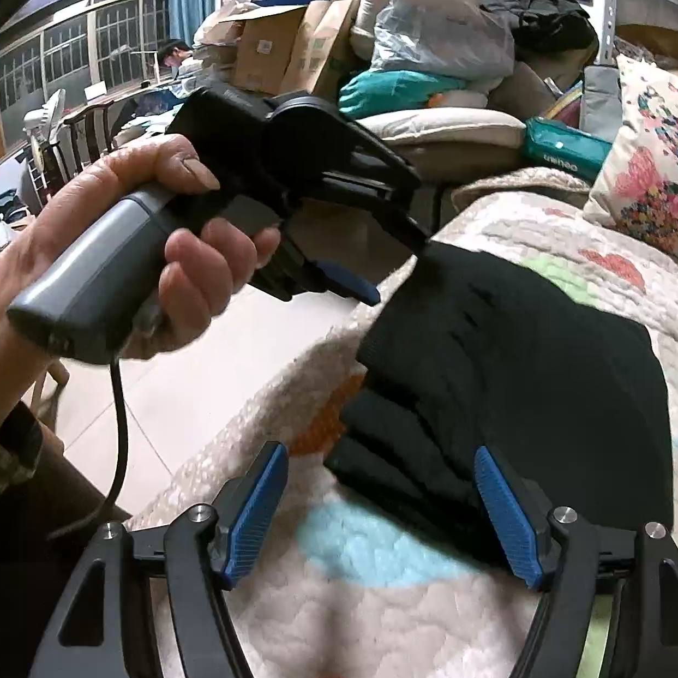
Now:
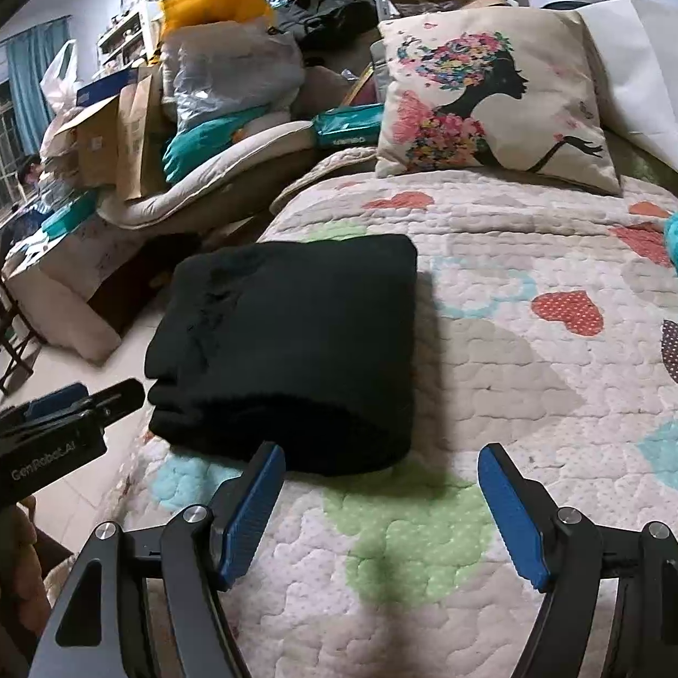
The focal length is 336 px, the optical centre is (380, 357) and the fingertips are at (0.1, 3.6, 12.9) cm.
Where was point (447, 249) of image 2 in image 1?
[658, 350]
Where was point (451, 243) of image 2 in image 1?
[661, 344]
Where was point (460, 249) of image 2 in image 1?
[668, 357]
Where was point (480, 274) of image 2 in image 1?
out of view
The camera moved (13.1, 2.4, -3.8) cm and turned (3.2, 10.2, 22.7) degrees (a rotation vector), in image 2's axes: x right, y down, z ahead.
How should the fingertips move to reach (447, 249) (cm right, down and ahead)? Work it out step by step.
In image 1: (658, 350)
Lens distortion: too large to triangulate
Estimated depth ≈ 32.1 cm
Right of the camera ≈ 6.7 cm
Down from the camera ≈ -10.9 cm
From the fingertips = (right, down, depth) − fingertips = (6.7, -10.9, 32.1) − (0.1, 3.6, 12.9) = (6.6, -14.5, 19.2) cm
If I closed now, would that point be between the fingertips? no
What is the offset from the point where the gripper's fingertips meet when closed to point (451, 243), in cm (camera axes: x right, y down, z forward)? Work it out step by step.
In image 1: (661, 344)
Lens distortion: too large to triangulate
Estimated depth ≈ 32.7 cm
Right of the camera ≈ 7.4 cm
Down from the camera ≈ -11.8 cm
From the fingertips = (right, down, depth) − fingertips = (7.4, -11.8, 32.7) − (0.1, 3.6, 12.9) = (7.3, -15.4, 19.8) cm
If I closed now, would that point be between the fingertips? no
